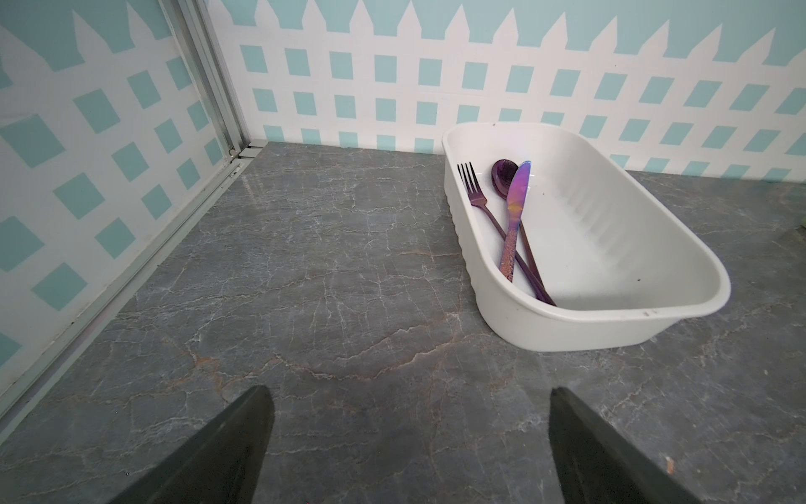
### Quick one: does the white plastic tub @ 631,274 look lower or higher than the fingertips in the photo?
higher

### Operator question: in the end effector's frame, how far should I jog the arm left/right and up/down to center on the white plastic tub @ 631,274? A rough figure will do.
0.20m to the right, then 0.05m down

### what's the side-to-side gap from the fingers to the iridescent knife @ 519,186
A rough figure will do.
0.13m to the right

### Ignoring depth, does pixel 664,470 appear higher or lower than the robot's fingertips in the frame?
lower

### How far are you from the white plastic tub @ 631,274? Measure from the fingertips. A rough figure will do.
approximately 0.25m

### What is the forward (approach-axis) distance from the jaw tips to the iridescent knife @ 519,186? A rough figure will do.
approximately 0.25m

